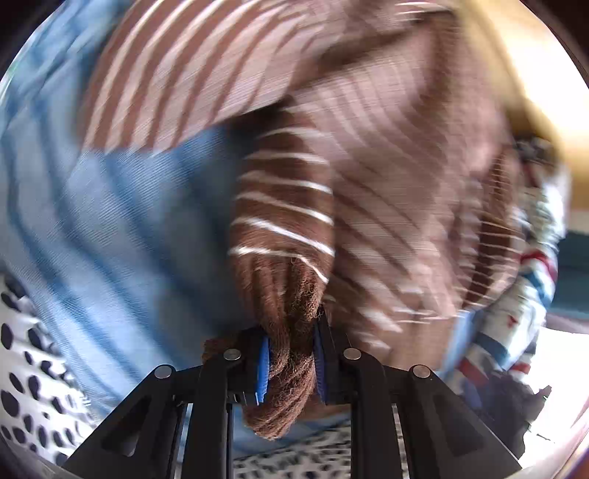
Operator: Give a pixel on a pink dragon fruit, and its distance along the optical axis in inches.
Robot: I can't answer that: there isn't a pink dragon fruit in the photo.
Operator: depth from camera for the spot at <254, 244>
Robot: 3.8 in
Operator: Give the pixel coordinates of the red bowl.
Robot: I can't see the red bowl here.
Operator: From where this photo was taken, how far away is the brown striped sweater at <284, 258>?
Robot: 3.9 in
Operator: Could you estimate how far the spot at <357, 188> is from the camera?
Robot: 4.9 in
